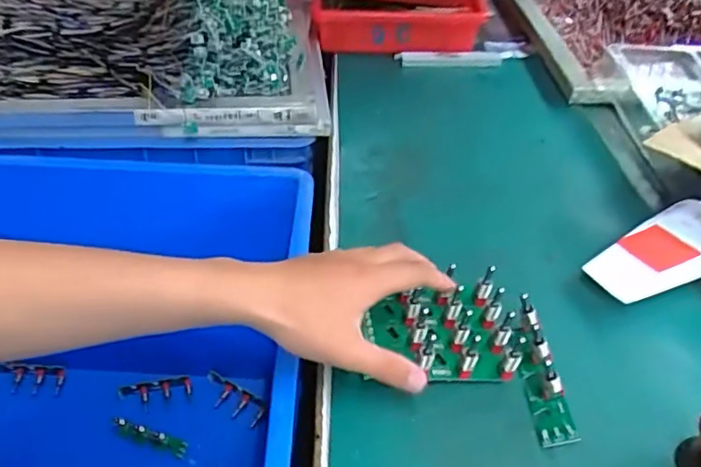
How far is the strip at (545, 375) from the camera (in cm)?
41.4
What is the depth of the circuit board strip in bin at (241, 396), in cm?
85.3
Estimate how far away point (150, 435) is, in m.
0.796
